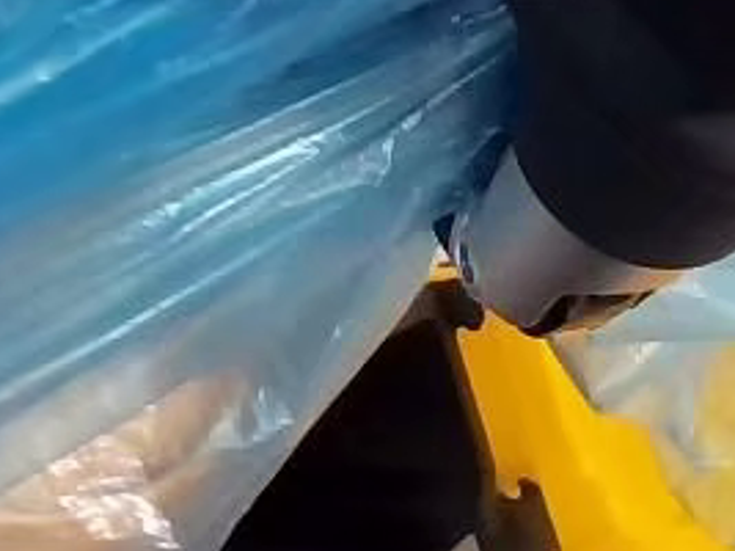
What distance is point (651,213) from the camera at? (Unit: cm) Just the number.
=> 9.1
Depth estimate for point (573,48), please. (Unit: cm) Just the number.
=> 8.5
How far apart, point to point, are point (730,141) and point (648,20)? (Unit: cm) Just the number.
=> 1.4
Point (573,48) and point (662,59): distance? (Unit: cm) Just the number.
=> 1.2
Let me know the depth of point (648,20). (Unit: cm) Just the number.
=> 7.6
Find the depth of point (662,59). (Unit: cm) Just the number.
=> 7.6
